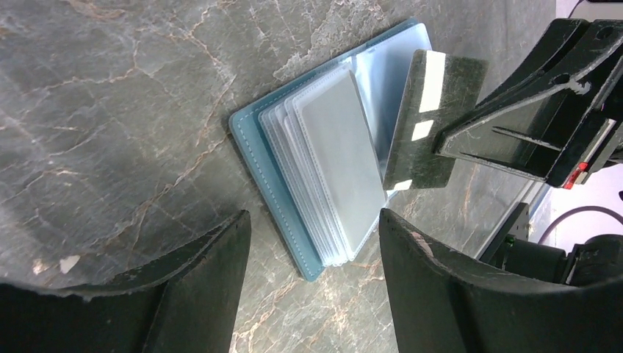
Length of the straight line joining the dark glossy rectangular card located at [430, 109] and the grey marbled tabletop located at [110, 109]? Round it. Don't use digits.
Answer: Sixteen centimetres
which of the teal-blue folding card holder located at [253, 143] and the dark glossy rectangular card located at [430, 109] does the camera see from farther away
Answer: The dark glossy rectangular card
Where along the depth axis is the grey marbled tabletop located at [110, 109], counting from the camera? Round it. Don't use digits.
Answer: Eleven centimetres
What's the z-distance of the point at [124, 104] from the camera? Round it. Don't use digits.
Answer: Eleven centimetres
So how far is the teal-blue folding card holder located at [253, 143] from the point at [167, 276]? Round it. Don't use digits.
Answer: Eight centimetres
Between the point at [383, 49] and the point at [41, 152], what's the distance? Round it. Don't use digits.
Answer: Seventeen centimetres
